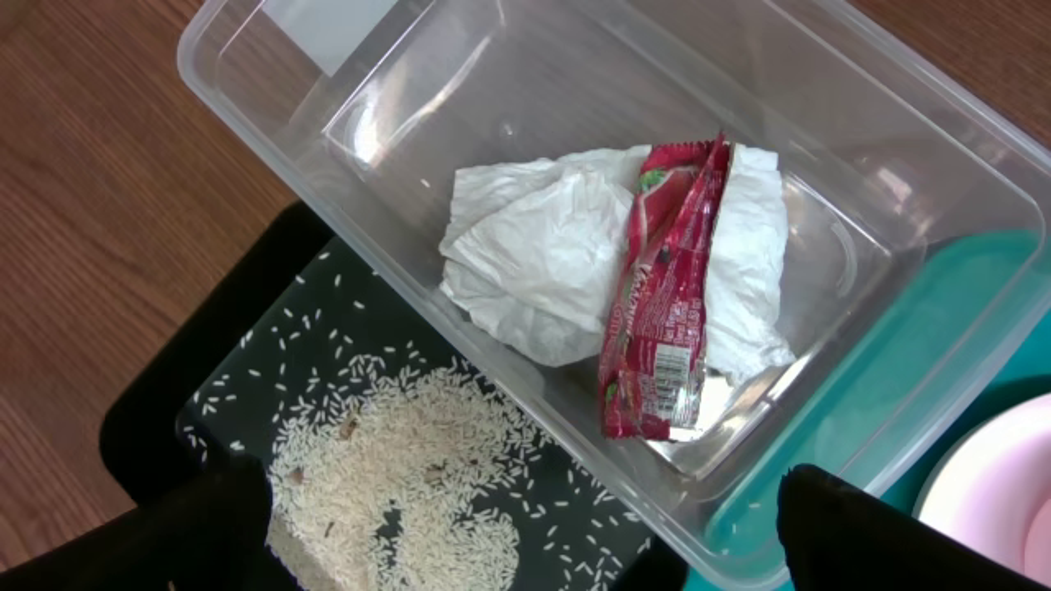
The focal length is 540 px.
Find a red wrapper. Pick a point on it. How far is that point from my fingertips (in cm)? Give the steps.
Where the fingertips would meet: pixel (521, 485), depth ~ 9.5 cm
Red wrapper: pixel (651, 361), depth ~ 23.9 cm
Forward = object depth - fingertip depth = 23.9 - 9.5 = 14.4 cm
Right of the fingertips ~ 5.7 cm
Down from the fingertips ~ -0.4 cm
Straight-line distance = sqrt(forward**2 + right**2 + down**2) = sqrt(14.4**2 + 5.7**2 + (-0.4)**2) = 15.5 cm
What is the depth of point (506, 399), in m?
0.294
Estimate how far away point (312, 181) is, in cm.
22.2
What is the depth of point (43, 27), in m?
0.356
